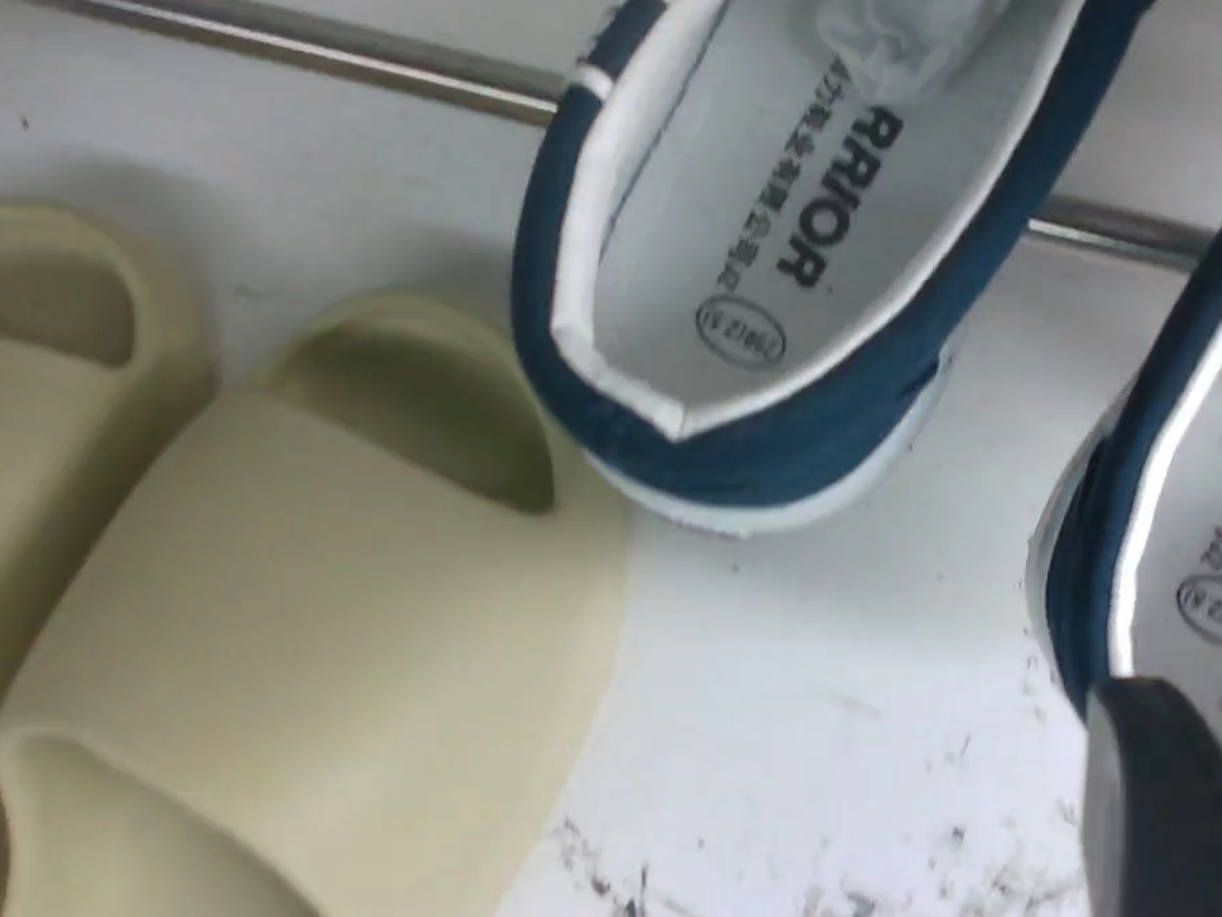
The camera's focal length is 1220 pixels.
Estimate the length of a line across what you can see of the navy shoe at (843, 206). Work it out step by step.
Actual size ≈ 6.5 cm
Endpoints: (582, 61), (985, 285)
Size in the image = √((985 − 582)² + (285 − 61)²) = 461 px
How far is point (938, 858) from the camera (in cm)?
30.1
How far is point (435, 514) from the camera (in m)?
0.271
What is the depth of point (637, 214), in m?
0.216
